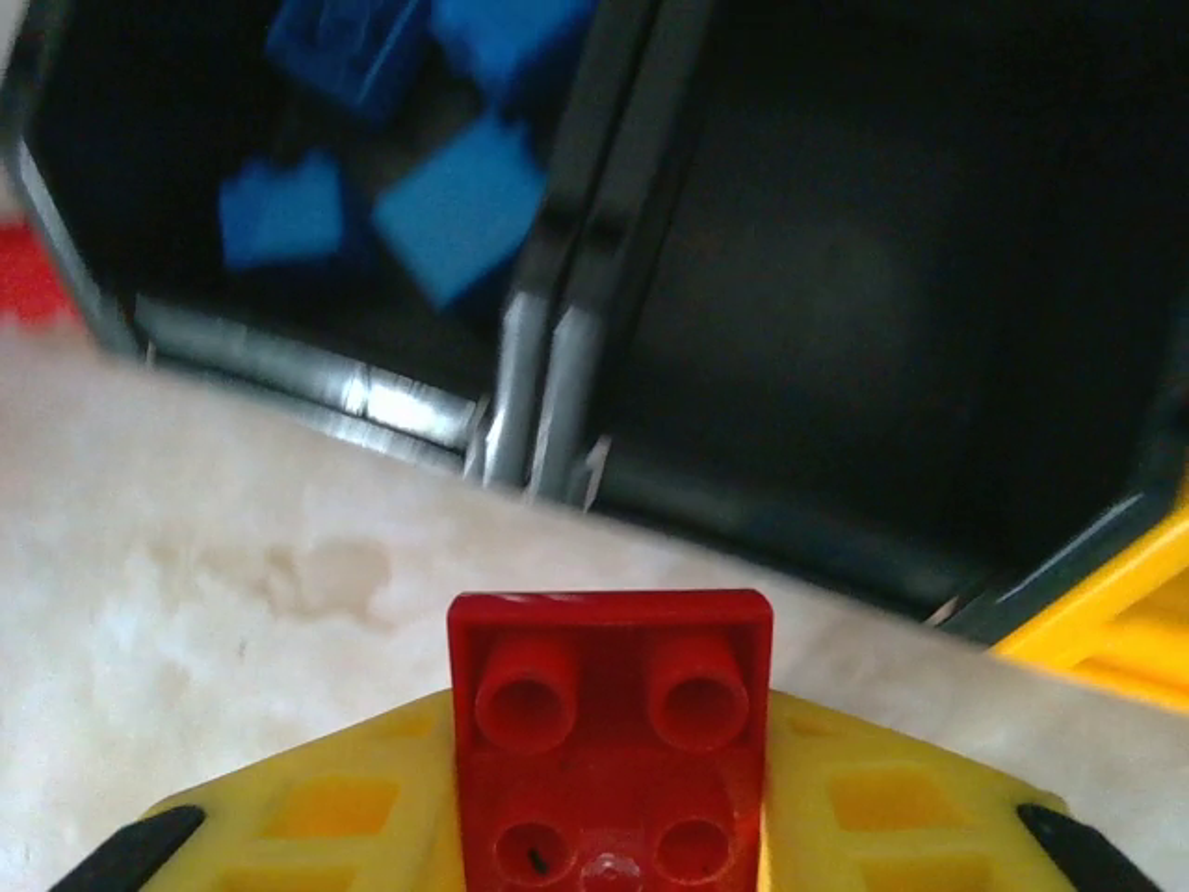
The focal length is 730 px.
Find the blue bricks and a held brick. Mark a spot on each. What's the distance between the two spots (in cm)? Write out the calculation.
Blue bricks: at (456, 207), depth ≈ 18.4 cm
Held brick: at (610, 744), depth ≈ 7.4 cm
Difference across the image ≈ 9.9 cm
Depth difference = 18.4 - 7.4 = 11.0 cm
Total distance = √(difference across the image² + depth difference²) = √(9.9² + 11.0²) = 14.8 cm
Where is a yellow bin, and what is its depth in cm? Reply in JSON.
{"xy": [1123, 606], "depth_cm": 15.3}
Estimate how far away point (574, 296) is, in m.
0.137
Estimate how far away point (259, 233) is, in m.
0.187
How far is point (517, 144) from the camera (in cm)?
18.4
